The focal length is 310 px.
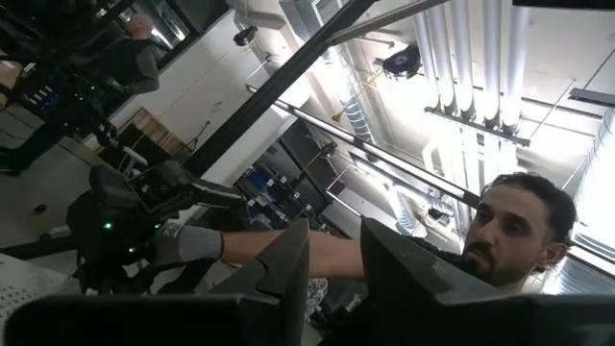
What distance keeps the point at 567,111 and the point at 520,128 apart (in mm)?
368

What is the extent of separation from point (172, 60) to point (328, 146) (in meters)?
2.814

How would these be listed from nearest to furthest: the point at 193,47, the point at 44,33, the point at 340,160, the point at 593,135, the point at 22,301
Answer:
the point at 22,301 < the point at 593,135 < the point at 44,33 < the point at 193,47 < the point at 340,160

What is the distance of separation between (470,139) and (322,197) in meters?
3.432

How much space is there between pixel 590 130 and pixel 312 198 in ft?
13.145

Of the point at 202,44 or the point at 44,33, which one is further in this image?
the point at 202,44

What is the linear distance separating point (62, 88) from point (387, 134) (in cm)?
320.7

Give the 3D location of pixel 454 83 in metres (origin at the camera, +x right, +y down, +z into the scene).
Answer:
(0.964, -0.619, 2.063)

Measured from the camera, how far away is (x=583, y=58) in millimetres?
1719

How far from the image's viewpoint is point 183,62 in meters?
4.697

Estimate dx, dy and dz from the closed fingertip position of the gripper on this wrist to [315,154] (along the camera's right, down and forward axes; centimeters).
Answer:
(10.0, -40.5, 544.6)

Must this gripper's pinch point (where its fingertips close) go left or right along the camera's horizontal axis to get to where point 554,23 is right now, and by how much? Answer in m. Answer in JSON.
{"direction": "right", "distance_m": 1.332}

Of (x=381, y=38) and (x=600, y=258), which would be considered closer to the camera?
(x=600, y=258)

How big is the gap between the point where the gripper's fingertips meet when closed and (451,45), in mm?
2098

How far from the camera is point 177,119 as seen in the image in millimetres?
4845

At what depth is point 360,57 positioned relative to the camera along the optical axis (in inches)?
129.77

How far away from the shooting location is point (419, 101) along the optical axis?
300.1 centimetres

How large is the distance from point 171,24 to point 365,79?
306.4 cm

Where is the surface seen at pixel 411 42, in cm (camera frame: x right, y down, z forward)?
(87.7, -114.2, 265.5)

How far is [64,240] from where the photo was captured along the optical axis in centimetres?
54.5

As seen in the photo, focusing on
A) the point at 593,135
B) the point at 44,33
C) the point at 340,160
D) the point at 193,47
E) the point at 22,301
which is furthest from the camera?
the point at 340,160

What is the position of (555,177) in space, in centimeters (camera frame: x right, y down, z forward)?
(204.9, 1.1, 255.9)

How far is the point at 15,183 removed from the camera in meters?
2.474

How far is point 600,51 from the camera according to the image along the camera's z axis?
5.390 ft

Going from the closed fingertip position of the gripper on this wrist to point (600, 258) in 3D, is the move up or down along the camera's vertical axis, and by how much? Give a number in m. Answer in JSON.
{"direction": "down", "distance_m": 0.531}

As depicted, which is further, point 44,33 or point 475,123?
point 44,33

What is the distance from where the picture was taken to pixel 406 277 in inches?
2.71
